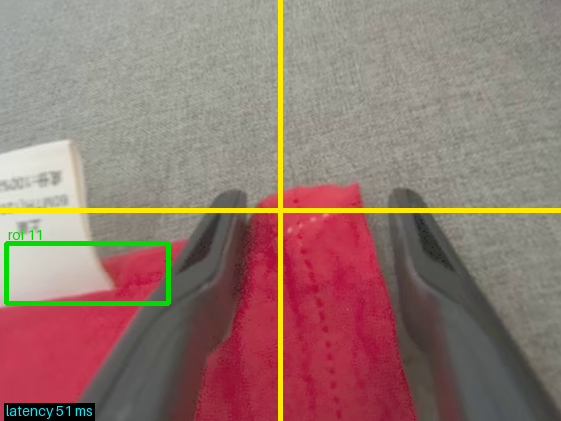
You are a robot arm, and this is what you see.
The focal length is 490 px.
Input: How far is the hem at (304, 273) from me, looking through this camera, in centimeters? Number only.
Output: 9.8
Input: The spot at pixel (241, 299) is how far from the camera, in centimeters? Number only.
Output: 9.8
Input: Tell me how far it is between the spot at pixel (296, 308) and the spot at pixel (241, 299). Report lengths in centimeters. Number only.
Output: 1.1
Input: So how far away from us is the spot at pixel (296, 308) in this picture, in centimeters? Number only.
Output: 9.6
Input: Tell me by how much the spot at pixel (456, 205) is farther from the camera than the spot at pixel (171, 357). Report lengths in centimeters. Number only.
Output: 2.2
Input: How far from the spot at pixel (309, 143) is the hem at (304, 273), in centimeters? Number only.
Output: 3.2
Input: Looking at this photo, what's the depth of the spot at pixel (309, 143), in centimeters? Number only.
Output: 11.2
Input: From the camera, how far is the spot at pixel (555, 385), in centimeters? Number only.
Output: 7.4
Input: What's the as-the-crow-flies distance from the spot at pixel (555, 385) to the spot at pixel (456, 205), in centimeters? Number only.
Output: 3.7
